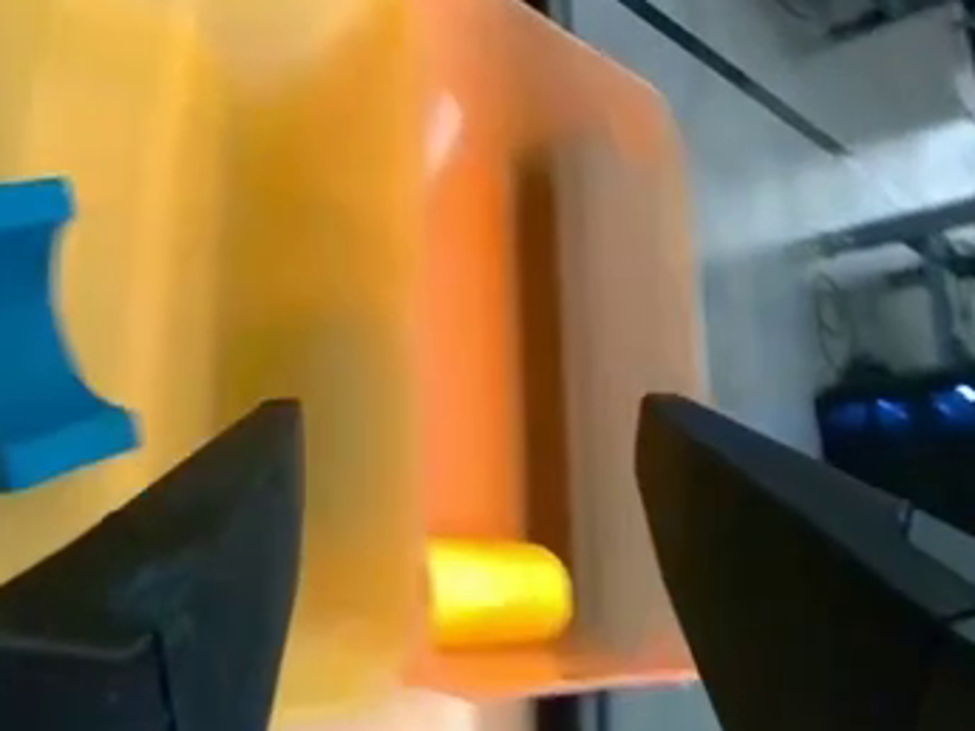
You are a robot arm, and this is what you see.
Operator: To push the yellow cylinder at column 497, row 587 toward the blue arch block at column 9, row 332, which side of the yellow cylinder at column 497, row 587 does my hand go on, right or left, from the camera's view?
Robot: right
Operator: Stitching this image onto the left end of a panorama, would the yellow tray at column 35, row 157 sit nearer the stitch line than the far edge?
Robot: no
Operator: Is it wrong to say the yellow cylinder at column 497, row 587 isn't to the left of the blue arch block at column 9, row 332?
Robot: no
